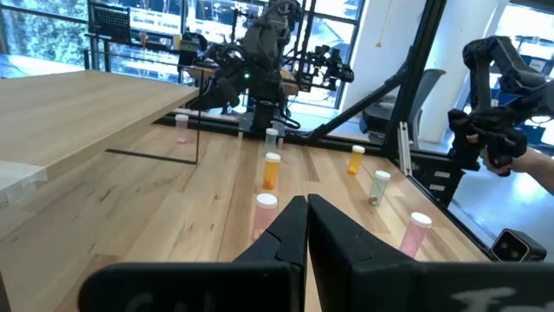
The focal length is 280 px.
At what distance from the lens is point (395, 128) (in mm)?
761

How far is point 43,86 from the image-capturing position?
0.34 meters

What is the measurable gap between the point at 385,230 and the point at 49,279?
0.43 metres

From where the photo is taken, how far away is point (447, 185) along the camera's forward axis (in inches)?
32.22

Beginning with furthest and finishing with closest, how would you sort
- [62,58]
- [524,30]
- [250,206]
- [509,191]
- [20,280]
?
[62,58], [524,30], [509,191], [250,206], [20,280]

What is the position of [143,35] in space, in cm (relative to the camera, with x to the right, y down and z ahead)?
(-191.6, -173.1, 389.5)

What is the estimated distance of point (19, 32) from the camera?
12.415 ft

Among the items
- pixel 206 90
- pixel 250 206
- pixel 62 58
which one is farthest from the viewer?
pixel 62 58

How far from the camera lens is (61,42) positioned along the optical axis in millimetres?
3849

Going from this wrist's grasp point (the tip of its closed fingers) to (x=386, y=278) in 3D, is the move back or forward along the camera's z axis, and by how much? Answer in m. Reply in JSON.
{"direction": "back", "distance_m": 0.067}

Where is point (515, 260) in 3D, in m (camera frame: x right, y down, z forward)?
(0.321, 0.138, 0.377)

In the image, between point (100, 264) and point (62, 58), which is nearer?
point (100, 264)

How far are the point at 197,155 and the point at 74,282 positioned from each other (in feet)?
1.12

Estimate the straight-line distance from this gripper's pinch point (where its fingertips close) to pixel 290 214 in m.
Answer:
0.03

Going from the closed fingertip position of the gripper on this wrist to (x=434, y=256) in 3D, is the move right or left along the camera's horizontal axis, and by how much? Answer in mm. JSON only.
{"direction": "right", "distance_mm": 213}

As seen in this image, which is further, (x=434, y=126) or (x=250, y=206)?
(x=434, y=126)

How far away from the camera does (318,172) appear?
617 millimetres

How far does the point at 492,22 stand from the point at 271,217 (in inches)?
176.63

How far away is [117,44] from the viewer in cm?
392.5

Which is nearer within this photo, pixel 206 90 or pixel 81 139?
pixel 81 139

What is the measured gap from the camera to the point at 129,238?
33.0 centimetres

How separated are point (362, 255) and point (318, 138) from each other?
0.73m

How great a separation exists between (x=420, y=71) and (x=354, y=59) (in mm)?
3939

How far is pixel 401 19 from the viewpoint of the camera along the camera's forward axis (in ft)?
13.53

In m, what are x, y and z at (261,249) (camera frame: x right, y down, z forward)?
(-0.004, 0.021, 0.064)

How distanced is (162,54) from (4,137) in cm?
436.3

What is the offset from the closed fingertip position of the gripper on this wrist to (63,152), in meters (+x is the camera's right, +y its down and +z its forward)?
(-0.159, -0.024, 0.082)
